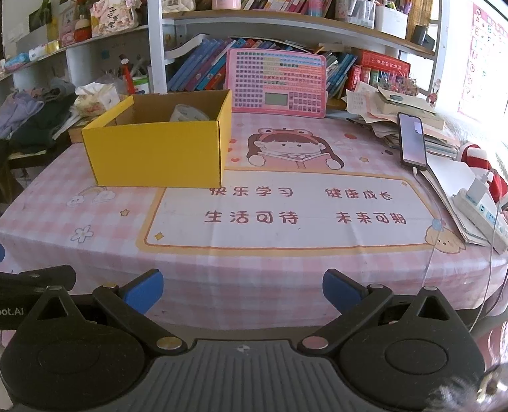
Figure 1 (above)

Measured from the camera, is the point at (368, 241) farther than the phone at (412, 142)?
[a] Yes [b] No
[b]
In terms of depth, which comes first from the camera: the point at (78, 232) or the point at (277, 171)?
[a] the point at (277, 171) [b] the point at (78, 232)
[b]
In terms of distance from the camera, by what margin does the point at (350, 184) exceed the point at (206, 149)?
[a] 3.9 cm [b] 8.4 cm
[b]
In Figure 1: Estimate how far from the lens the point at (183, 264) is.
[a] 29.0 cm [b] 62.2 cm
[a]
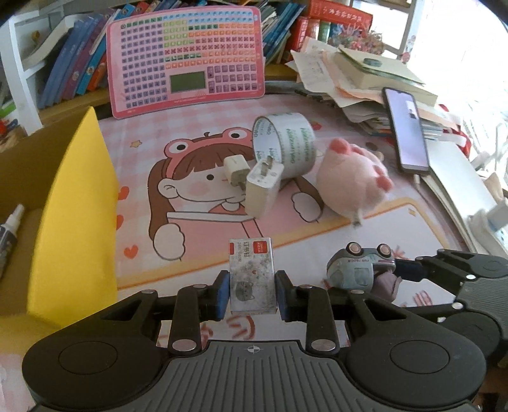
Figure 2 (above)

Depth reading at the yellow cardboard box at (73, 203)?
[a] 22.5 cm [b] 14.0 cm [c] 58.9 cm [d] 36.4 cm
[b]
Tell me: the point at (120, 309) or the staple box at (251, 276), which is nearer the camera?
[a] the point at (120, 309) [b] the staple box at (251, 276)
[a]
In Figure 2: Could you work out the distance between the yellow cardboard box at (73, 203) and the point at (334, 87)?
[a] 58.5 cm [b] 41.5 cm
[b]
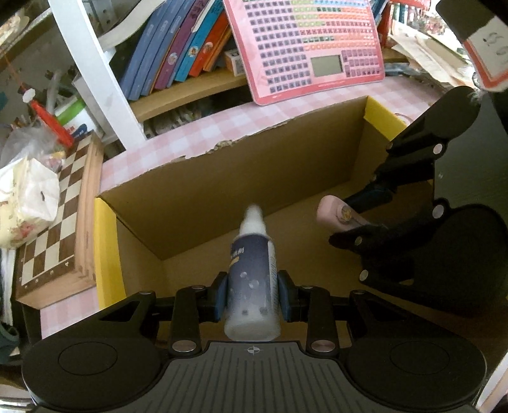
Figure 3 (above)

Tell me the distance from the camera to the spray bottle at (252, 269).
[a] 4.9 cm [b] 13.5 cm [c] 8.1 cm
[b]
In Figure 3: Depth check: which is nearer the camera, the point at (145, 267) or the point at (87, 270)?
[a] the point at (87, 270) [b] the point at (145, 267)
[b]
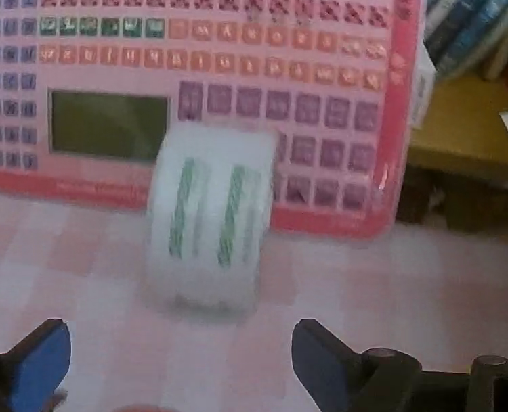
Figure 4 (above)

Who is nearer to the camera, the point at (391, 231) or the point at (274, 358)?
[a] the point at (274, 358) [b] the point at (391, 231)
[a]
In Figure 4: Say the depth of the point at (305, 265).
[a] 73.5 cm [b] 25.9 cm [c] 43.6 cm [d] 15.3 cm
[b]
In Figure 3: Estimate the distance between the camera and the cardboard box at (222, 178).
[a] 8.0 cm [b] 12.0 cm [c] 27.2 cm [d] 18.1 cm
[d]
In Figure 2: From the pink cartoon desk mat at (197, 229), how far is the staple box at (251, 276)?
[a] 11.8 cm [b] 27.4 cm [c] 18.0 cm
[a]
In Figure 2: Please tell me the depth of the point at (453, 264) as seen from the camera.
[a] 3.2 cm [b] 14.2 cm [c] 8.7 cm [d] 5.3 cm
[b]
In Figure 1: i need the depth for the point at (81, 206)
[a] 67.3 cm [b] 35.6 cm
[b]
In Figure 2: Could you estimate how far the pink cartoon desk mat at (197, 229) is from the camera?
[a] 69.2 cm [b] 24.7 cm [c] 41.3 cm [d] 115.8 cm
[b]
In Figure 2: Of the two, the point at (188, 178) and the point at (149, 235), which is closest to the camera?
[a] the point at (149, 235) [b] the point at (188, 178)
[a]
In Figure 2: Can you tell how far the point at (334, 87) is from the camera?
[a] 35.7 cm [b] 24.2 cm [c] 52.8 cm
[a]
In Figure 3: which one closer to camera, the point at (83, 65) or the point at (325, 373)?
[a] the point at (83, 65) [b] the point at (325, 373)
[b]
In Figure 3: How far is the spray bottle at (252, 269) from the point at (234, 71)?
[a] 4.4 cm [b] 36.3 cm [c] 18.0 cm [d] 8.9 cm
[b]
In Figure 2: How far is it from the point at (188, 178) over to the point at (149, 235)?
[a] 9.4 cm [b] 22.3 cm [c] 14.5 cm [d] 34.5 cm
[a]
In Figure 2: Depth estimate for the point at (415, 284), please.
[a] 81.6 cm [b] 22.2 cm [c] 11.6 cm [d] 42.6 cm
[b]
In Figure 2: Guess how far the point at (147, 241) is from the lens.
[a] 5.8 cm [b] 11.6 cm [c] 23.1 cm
[c]
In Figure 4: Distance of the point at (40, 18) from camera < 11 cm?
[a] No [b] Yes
[a]
